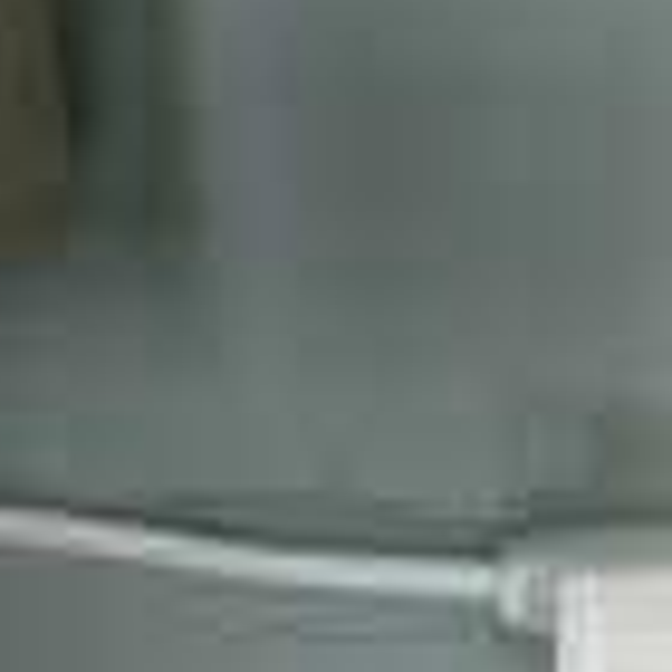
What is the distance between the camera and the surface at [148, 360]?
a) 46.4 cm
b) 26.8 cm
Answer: b)
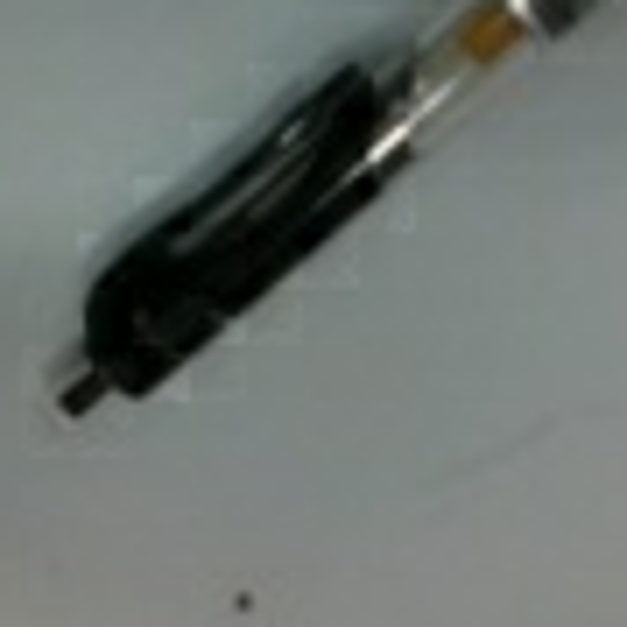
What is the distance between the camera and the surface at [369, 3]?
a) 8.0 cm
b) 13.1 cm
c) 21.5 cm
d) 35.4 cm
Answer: b)
